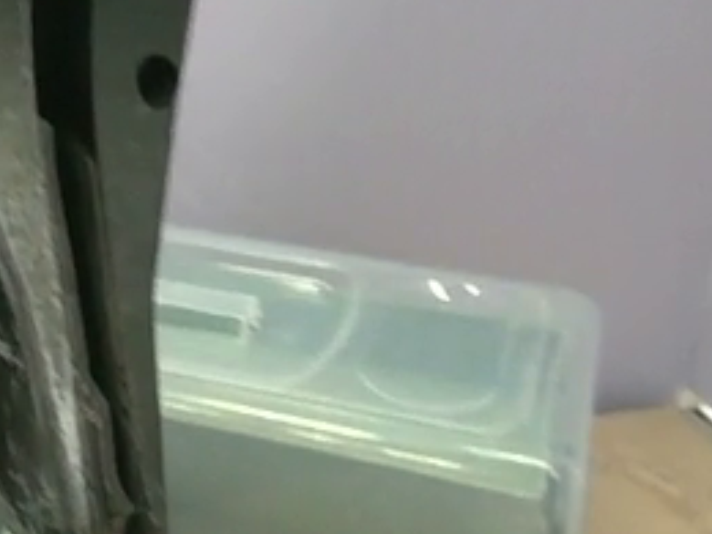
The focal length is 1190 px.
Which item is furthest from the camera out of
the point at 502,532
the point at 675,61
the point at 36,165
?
the point at 675,61

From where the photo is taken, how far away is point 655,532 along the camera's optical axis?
2.701 feet

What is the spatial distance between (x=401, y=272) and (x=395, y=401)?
0.13 metres

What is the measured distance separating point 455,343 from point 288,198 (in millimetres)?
281

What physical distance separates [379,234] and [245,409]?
0.36 metres

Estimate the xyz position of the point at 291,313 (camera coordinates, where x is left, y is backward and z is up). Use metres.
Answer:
(0.033, -0.589, -0.023)

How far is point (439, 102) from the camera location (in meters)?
0.83

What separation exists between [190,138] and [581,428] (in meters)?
0.36

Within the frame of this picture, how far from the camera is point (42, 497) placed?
16.2 centimetres

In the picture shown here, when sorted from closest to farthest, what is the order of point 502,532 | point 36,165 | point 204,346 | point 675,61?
point 36,165, point 502,532, point 204,346, point 675,61

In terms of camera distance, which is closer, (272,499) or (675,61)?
(272,499)

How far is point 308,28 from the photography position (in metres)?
0.78

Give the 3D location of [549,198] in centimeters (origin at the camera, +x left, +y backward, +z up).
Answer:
(-13.4, -90.3, 4.8)

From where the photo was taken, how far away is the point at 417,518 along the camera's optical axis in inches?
20.05

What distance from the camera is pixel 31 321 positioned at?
168 millimetres

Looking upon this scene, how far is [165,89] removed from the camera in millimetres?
196

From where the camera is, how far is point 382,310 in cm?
59.3

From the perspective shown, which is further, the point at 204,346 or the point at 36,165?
the point at 204,346

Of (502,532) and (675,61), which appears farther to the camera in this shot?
(675,61)

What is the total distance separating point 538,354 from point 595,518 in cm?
30.0

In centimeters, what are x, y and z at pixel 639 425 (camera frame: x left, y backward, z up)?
(-21.2, -95.4, -12.3)

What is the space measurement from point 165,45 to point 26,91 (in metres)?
0.03

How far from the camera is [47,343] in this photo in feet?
0.55
